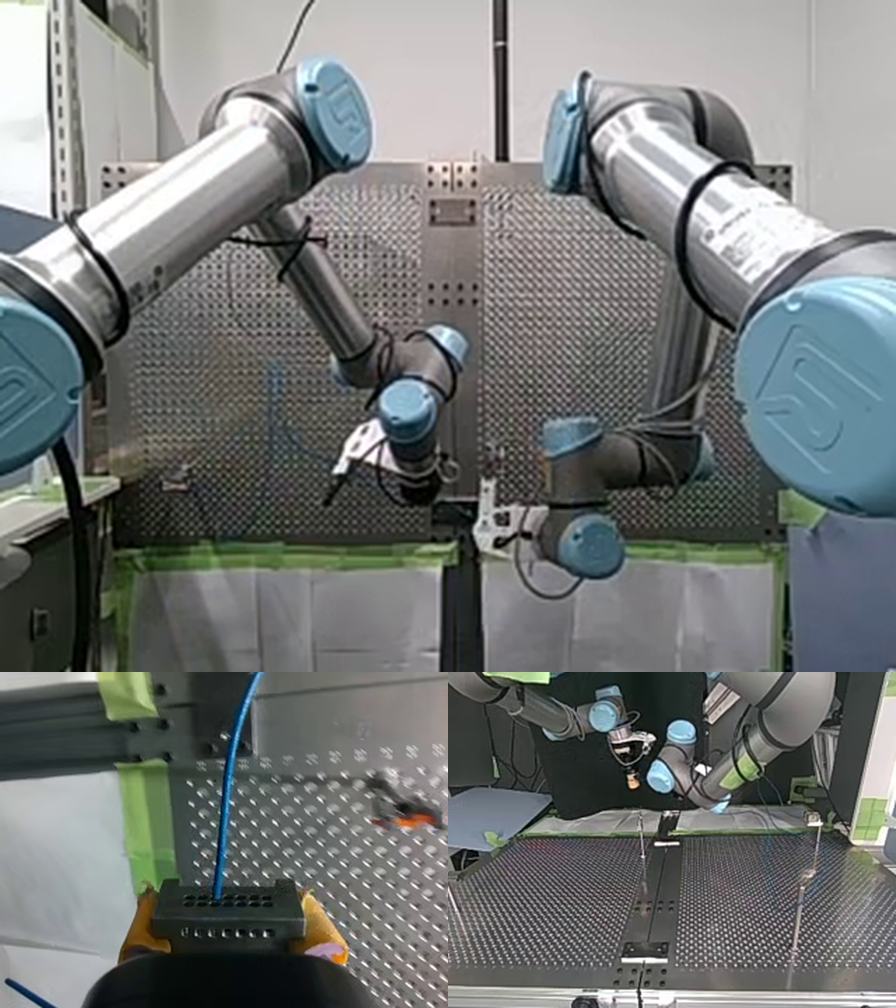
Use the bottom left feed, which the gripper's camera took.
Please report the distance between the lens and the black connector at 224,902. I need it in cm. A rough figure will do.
12 centimetres
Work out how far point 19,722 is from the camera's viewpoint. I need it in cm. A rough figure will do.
44 centimetres
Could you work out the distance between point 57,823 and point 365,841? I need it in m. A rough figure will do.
0.31 metres
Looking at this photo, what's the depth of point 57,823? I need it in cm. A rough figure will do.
45 centimetres
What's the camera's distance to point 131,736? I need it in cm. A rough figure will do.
40 centimetres
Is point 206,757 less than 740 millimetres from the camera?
yep
